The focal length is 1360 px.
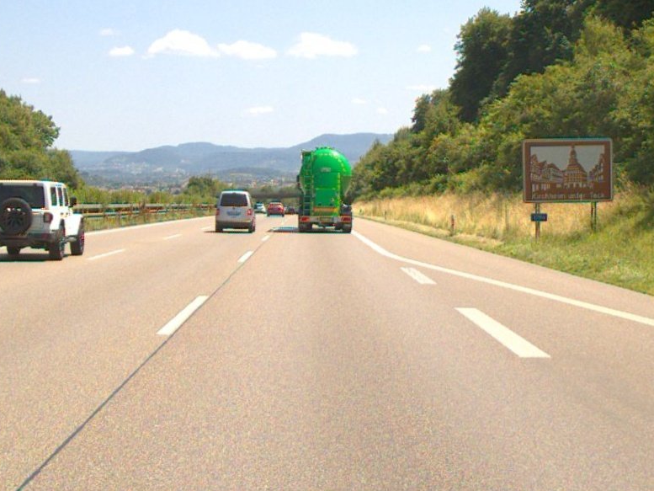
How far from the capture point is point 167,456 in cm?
818

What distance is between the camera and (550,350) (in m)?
14.2

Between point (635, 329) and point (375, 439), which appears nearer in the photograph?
point (375, 439)

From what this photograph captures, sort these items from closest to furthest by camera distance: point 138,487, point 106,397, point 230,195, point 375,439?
point 138,487 → point 375,439 → point 106,397 → point 230,195

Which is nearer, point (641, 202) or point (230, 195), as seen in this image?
point (641, 202)

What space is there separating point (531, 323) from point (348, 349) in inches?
151

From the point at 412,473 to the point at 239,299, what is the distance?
13413 millimetres

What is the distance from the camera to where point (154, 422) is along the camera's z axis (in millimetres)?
9448

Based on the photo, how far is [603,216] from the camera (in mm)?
46304

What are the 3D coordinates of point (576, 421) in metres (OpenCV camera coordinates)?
(1.74, 1.17, 9.60)

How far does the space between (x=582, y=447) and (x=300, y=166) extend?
5525cm

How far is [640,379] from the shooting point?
1186 centimetres

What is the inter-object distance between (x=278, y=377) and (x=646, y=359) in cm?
396

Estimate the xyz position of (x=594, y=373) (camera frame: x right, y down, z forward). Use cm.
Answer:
(239, 109, 1228)

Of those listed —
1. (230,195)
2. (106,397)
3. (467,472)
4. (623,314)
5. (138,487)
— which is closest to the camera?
(138,487)

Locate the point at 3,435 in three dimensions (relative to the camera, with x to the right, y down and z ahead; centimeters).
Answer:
(-209, 117, 879)

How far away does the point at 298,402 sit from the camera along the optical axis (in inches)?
407

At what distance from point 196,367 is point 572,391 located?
3.43 metres

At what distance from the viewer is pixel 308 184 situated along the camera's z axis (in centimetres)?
6345

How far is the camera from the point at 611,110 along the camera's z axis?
187 feet

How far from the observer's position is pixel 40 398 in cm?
1048

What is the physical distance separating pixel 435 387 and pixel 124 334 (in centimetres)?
502

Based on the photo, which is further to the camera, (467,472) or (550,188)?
(550,188)
